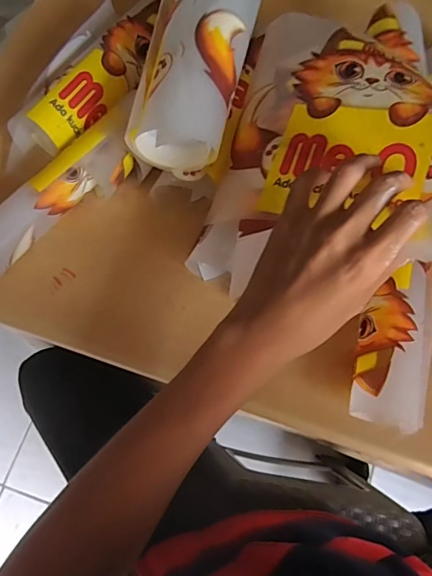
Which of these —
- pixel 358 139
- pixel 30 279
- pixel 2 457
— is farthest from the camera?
pixel 2 457

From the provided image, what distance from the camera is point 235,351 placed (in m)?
0.28

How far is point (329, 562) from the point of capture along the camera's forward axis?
0.40 meters

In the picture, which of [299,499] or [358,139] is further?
[299,499]

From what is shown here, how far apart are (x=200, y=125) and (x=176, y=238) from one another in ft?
0.36

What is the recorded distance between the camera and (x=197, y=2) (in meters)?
0.38

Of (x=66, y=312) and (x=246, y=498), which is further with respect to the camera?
(x=246, y=498)

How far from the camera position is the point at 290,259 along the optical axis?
28.3 cm

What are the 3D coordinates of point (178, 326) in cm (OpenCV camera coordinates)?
(-3.3, 3.4, 39.0)

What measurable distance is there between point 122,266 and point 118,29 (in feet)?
0.73

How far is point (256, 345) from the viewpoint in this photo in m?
0.28

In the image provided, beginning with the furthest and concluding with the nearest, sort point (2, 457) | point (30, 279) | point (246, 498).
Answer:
1. point (2, 457)
2. point (246, 498)
3. point (30, 279)

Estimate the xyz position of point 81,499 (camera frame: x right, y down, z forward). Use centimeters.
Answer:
(-9.0, 14.1, 29.3)

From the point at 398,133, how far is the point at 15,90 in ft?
1.22

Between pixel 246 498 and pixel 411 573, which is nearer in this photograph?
pixel 411 573

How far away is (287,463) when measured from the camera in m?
0.91

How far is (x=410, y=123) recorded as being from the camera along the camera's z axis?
32.7cm

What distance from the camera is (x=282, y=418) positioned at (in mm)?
375

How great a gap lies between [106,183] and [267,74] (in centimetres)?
16.9

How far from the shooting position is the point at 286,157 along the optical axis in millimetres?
351

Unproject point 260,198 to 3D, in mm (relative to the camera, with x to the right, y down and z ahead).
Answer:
(34, -68, 347)

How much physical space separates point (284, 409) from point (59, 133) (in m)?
0.31

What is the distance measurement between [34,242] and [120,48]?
198mm
